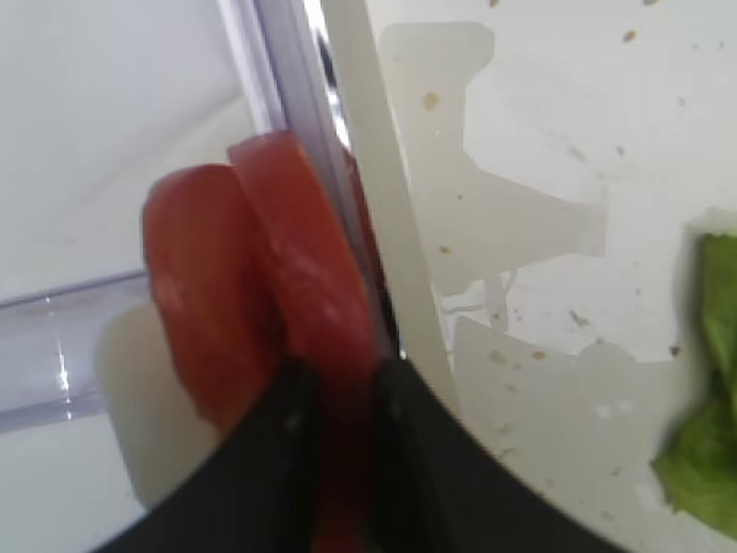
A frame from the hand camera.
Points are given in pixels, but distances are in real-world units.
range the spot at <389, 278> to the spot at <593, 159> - 0.05 m
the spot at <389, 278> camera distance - 0.17 m
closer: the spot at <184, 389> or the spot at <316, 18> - the spot at <184, 389>
